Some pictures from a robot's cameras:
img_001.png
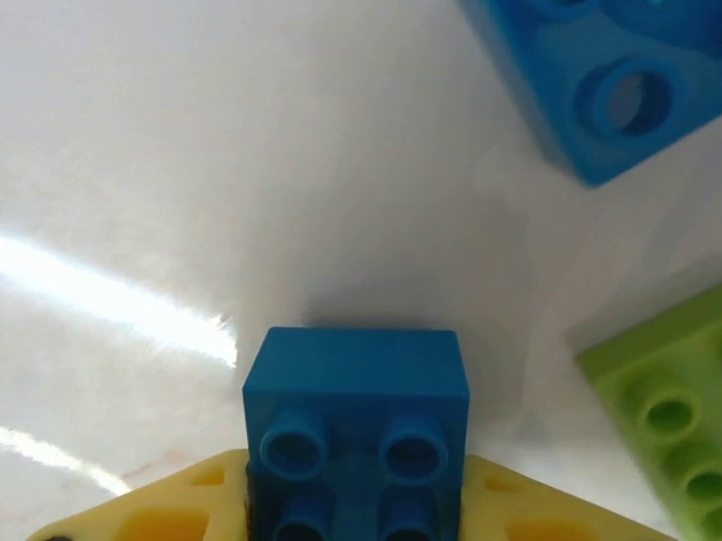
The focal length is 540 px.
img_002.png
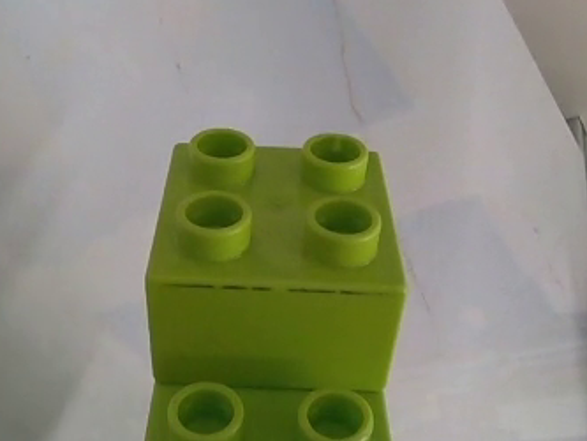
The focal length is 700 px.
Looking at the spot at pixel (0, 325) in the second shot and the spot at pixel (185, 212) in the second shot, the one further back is the spot at pixel (0, 325) in the second shot.
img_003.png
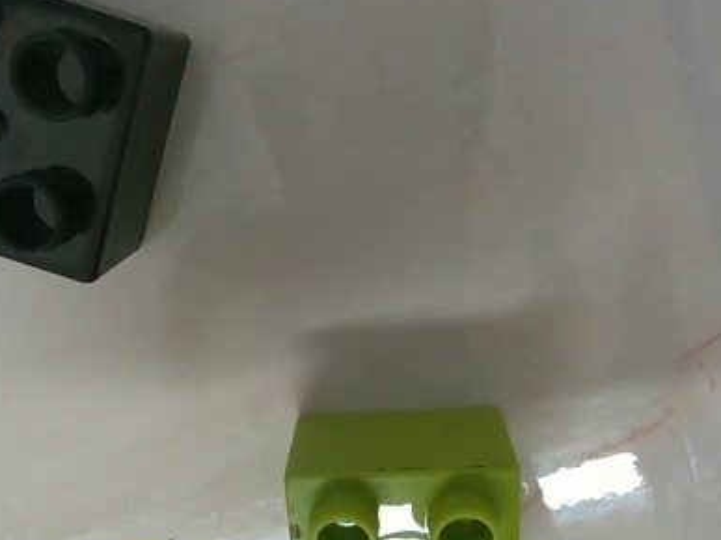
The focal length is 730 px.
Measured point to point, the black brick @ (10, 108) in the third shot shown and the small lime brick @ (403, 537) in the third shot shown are 7 cm apart.
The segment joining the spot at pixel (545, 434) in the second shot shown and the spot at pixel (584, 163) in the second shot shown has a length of 32 cm.
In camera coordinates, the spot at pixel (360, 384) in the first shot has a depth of 7 cm.
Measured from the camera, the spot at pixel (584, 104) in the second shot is 61 cm away.
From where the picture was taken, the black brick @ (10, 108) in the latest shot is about 8 cm away.
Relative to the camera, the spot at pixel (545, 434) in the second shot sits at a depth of 32 cm.
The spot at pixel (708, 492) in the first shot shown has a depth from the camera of 9 cm.
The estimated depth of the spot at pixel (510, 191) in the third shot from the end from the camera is 9 cm.
